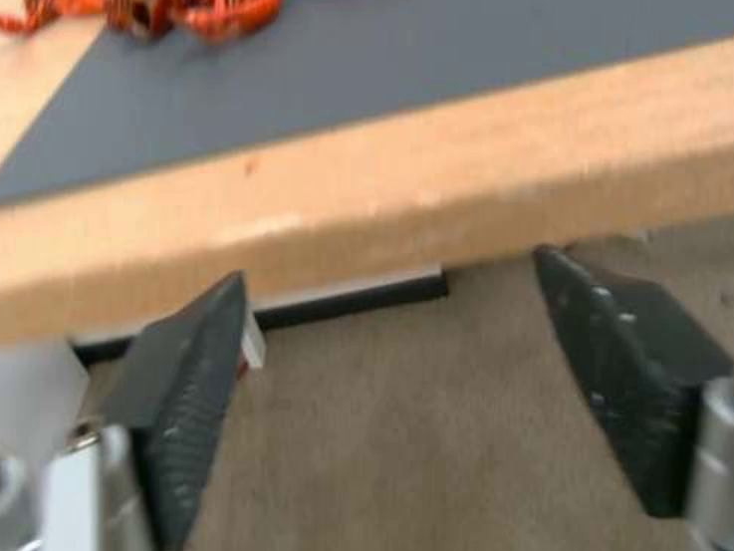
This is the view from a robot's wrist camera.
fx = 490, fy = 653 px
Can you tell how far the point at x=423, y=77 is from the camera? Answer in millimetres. About 204 mm
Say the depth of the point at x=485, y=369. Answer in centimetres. About 106.1 cm
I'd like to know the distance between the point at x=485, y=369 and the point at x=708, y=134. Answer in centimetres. About 94.0 cm
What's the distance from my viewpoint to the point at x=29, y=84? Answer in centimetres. About 30.0 cm
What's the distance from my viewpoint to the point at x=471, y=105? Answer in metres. About 0.187 m
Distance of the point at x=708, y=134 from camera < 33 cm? Yes
